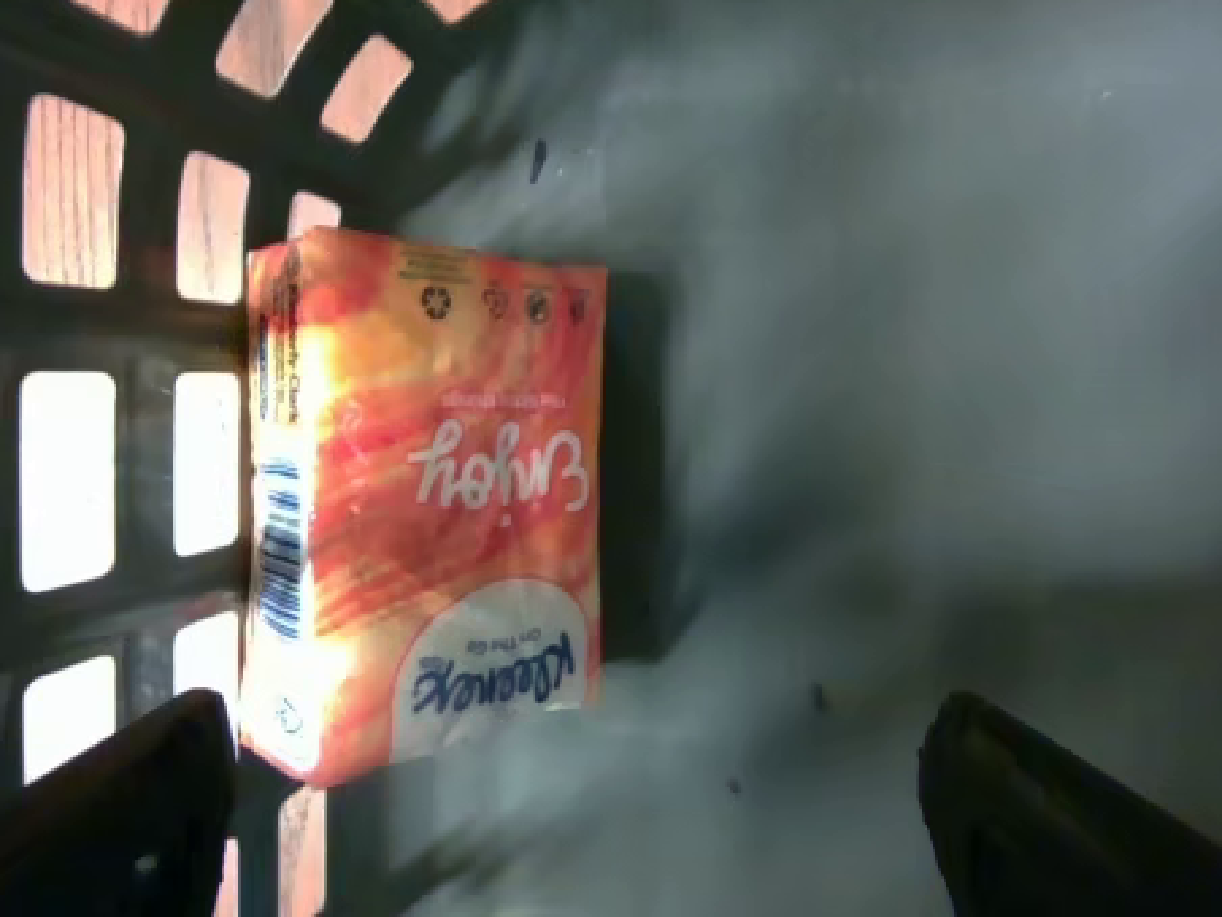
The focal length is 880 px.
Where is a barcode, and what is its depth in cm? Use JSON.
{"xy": [282, 582], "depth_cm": 11.6}
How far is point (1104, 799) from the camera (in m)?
0.07
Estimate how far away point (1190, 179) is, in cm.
13.1
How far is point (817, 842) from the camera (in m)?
0.15
